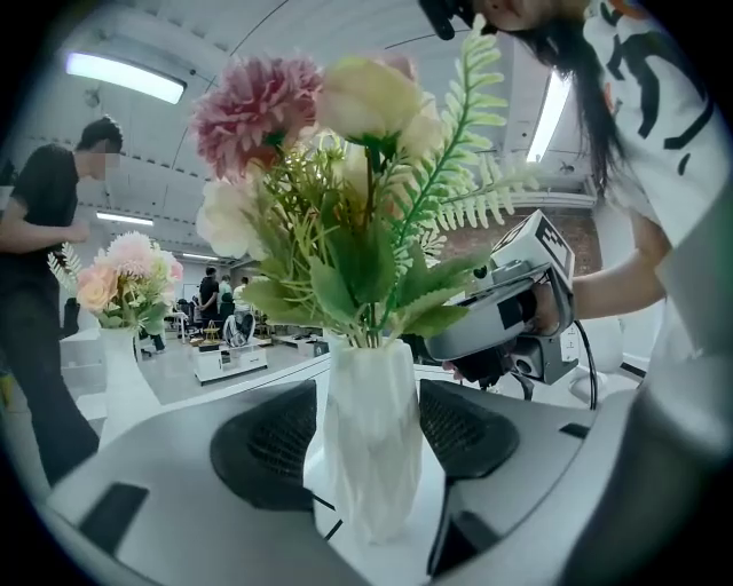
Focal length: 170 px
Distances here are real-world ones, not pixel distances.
Operator: What distance is there between pixel (432, 372) and pixel (257, 359)? No need to be exact.
Robot: roughly 8 ft
Operator: I'd like the distance from the camera to pixel (230, 381). No need to be exact.
Robot: roughly 6 ft
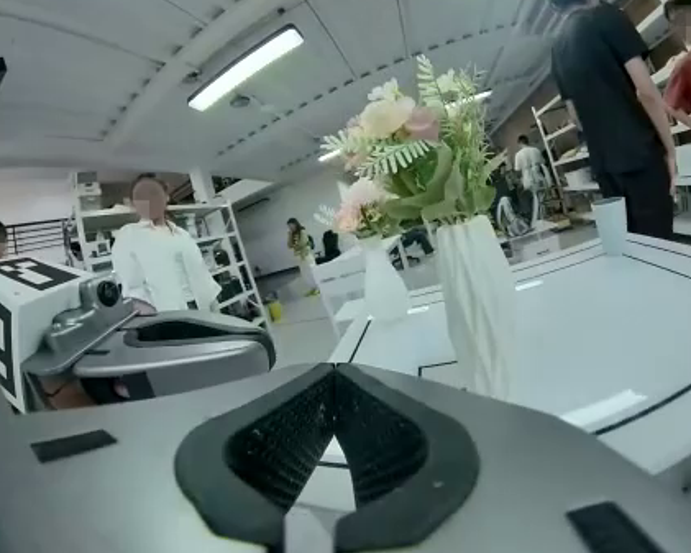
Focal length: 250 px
Operator: What distance is there between pixel (460, 56) and pixel (532, 86)? No need to be exact.
Robot: roughly 6 ft
Operator: I'd like the distance from the camera to pixel (173, 92). No need to be exact.
Robot: roughly 6 ft
